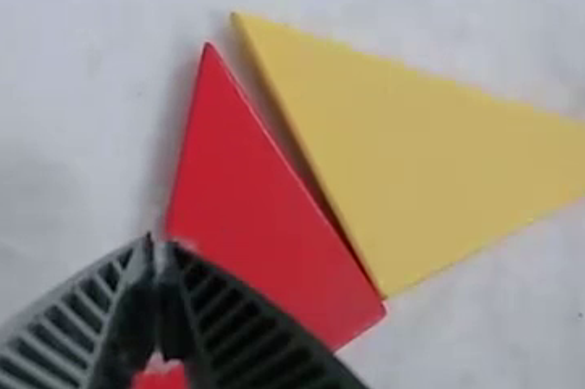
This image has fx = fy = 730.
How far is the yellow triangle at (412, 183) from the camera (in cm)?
15.2
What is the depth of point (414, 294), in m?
0.158
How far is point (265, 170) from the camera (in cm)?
15.1
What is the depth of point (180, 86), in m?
0.160
